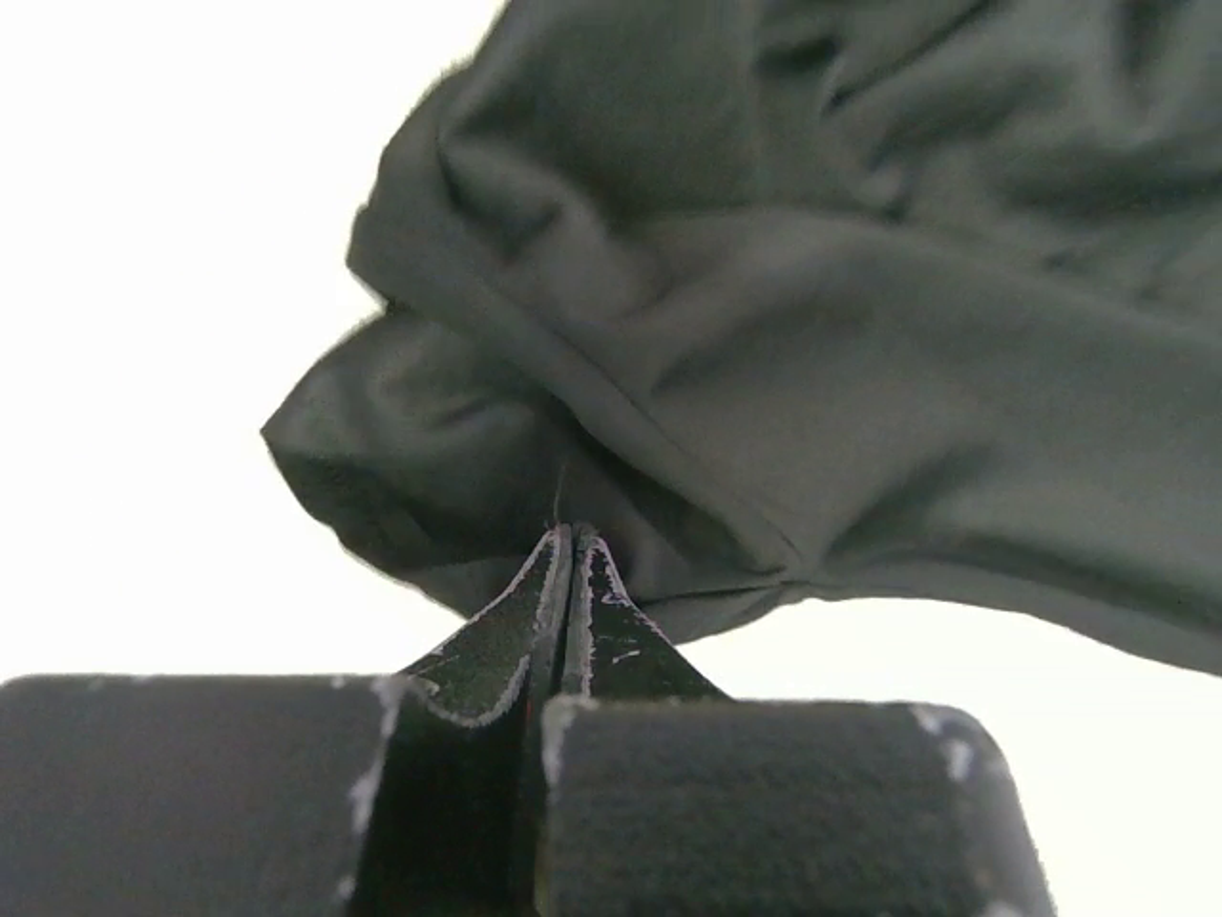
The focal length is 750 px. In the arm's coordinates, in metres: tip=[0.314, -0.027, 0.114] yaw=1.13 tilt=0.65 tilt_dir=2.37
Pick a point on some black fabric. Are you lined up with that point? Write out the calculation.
Black fabric: at (821, 297)
Spot straight below the gripper: (526, 450)
Gap right in the image ≈ 0.091 m
Gap up in the image ≈ 0.046 m
Image right, in the arm's axes = (cos(yaw), sin(yaw)) = (cos(1.13), sin(1.13)) = (0.427, 0.904)
Image up, in the arm's axes = (-sin(yaw), cos(yaw)) = (-0.904, 0.427)
Move = gap right * image right + gap up * image up = 0.091 * (0.427, 0.904) + 0.046 * (-0.904, 0.427) = (-0.003, 0.102) m
New position = tip + move = (0.314, -0.027) + (-0.003, 0.102) = (0.311, 0.075) m
Length of the move = sqrt((-0.003)^2 + 0.102^2) = 0.102 m
Lined up (within 0.02 m)? 0.102 >= 0.02, so no
